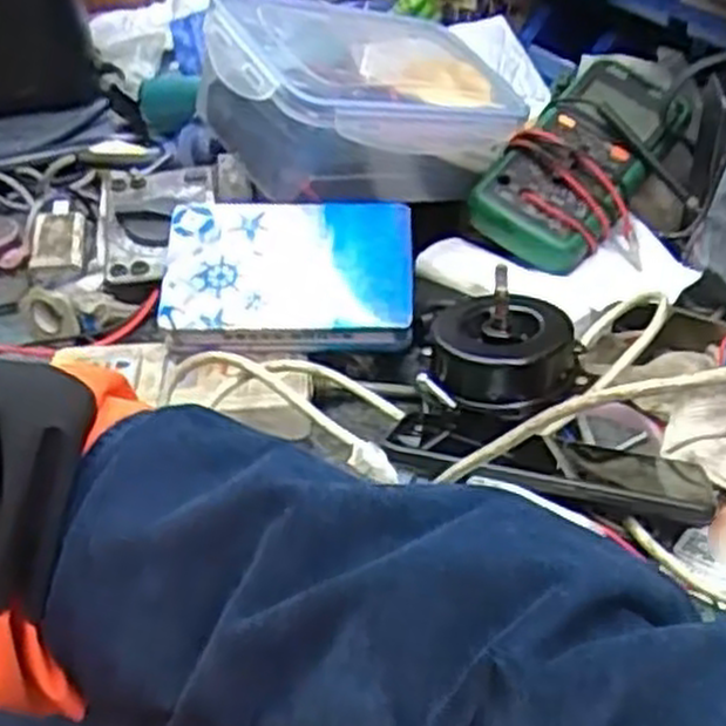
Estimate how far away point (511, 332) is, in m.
0.489
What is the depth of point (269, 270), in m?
0.552
